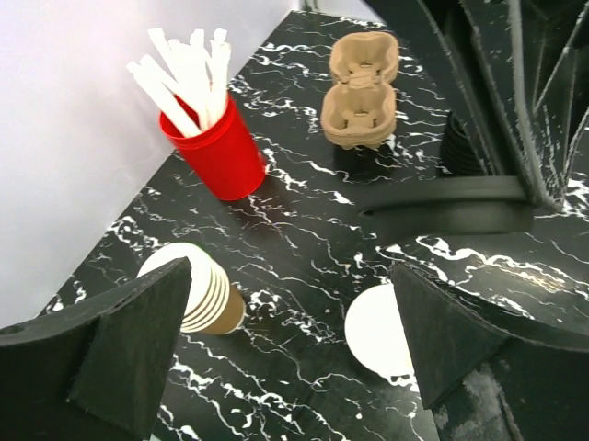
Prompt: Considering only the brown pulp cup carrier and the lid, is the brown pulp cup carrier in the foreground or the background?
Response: the background

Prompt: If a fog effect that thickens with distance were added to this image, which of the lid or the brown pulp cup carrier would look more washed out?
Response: the brown pulp cup carrier

